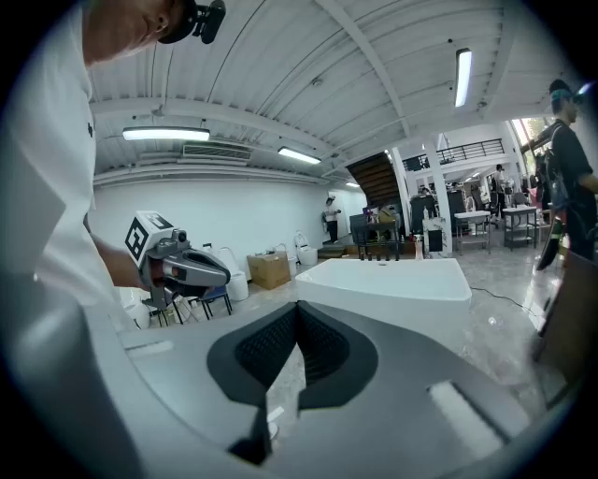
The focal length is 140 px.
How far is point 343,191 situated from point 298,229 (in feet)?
11.893

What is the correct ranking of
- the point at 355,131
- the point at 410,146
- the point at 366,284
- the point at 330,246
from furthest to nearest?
the point at 410,146, the point at 330,246, the point at 355,131, the point at 366,284

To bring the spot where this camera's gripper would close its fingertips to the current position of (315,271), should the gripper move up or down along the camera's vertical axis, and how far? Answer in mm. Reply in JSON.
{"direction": "down", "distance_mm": 389}

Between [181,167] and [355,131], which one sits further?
[355,131]

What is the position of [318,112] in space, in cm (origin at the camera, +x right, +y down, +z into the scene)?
(32.6, -205.5, 191.7)

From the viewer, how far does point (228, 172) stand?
107.49 inches

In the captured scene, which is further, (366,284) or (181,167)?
(181,167)

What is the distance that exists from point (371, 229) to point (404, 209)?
1126mm

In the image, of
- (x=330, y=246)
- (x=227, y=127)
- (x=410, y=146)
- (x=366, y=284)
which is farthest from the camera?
(x=410, y=146)

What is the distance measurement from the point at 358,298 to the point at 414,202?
330.2 cm

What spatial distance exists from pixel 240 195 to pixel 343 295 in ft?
10.488

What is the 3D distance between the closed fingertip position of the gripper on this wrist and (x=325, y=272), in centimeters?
175.9

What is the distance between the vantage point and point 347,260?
5.766 feet

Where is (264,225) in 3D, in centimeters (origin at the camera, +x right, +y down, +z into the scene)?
(-88.9, -25.2, 365.4)

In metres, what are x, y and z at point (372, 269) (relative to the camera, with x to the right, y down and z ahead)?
(0.840, 0.393, 1.481)

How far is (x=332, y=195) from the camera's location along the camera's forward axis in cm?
580.8

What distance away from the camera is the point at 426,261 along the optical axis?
1100 mm

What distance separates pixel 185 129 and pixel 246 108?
89.3cm

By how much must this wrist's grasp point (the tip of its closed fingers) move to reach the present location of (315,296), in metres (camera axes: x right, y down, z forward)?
(0.166, 0.526, 1.176)

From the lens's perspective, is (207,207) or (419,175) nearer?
(207,207)

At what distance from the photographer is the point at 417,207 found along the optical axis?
9.213 feet

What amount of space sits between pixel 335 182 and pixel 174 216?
238.22 inches

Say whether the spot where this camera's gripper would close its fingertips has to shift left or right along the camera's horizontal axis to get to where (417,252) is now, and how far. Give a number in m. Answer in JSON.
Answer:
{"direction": "right", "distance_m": 1.189}

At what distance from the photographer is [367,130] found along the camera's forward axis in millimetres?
2507

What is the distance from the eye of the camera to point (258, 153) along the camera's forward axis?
2.955 m

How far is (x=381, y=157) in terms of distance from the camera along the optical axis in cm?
347.5

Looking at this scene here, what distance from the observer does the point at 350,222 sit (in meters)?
4.109
